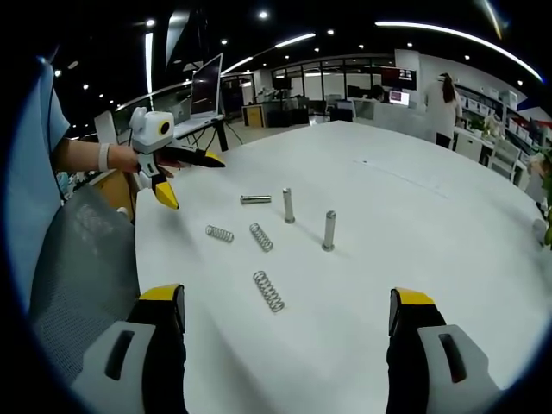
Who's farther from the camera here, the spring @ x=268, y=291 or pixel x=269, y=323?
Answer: spring @ x=268, y=291
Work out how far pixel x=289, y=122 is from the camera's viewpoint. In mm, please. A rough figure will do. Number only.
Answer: 4537
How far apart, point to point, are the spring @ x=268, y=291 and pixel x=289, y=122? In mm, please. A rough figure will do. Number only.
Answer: 5018
